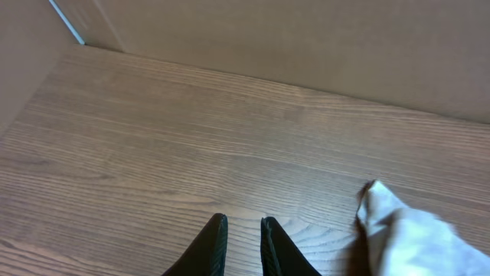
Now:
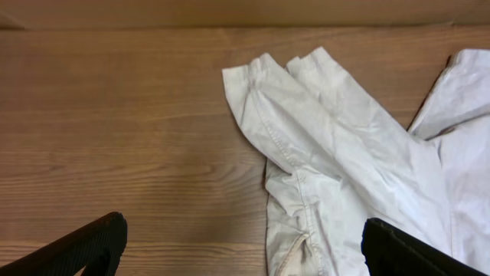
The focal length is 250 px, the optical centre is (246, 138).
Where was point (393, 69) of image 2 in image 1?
[464, 157]
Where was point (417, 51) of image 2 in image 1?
[489, 146]
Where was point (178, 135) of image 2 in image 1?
[238, 173]
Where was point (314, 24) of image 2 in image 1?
[384, 101]
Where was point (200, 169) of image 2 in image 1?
[254, 215]
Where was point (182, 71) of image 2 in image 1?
[254, 115]
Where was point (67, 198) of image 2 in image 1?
[106, 212]
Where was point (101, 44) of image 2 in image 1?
[184, 77]
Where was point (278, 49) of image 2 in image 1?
[348, 115]
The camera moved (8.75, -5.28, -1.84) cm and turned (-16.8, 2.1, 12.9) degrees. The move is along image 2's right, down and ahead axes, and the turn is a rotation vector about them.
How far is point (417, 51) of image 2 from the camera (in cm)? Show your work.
Match in image 1: (489, 146)
Lens distortion: small
Corrected for the turn = (489, 146) rotated by (16.8, -2.1, -12.9) degrees = (474, 16)
Disparity in x = 474 − 417 = 57 px
Pixels from centre = 474 − 246 = 228 px
Depth = (focal length × move right − pixels from centre × move ahead) / disparity = (250 × 8.75 − 228 × (-1.84)) / 57 = (2187.5 − (-419.52)) / 57 = 2607.02 / 57 = 45.7 cm
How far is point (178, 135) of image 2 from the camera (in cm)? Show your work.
Match in image 1: (238, 173)
Lens distortion: small
Corrected for the turn = (238, 173) rotated by (16.8, -2.1, -12.9) degrees = (229, 102)
Disparity in x = 229 − 178 = 51 px
Pixels from centre = 229 − 246 = -17 px
Depth = (focal length × move right − pixels from centre × move ahead) / disparity = (250 × 8.75 − (-17) × (-1.84)) / 51 = (2187.5 − 31.28) / 51 = 2156.22 / 51 = 42.3 cm
